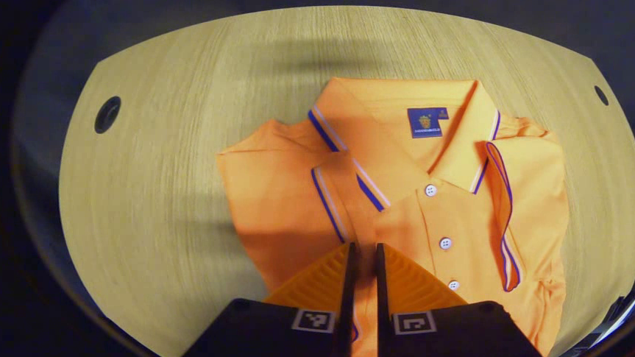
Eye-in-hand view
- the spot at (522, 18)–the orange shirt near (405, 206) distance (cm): 39.8
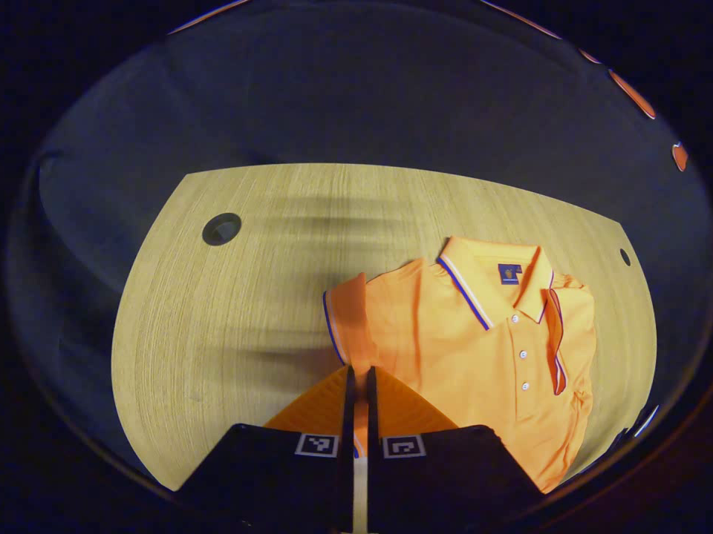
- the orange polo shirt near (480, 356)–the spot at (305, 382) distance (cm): 16.5
